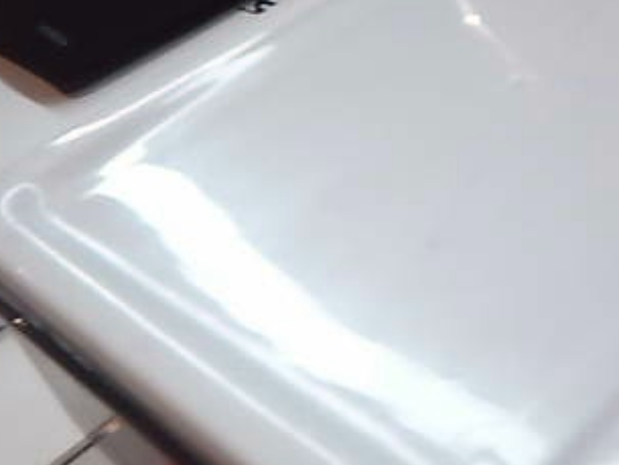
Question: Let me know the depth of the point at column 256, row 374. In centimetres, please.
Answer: ~11 centimetres

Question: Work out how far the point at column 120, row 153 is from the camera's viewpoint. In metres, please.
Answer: ~0.17 metres

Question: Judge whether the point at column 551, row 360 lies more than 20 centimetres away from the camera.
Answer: No

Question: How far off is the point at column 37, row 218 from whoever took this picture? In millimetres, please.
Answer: ~157 millimetres

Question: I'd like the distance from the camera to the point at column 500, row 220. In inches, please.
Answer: ~5 inches

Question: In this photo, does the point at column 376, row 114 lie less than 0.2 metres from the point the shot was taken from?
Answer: Yes

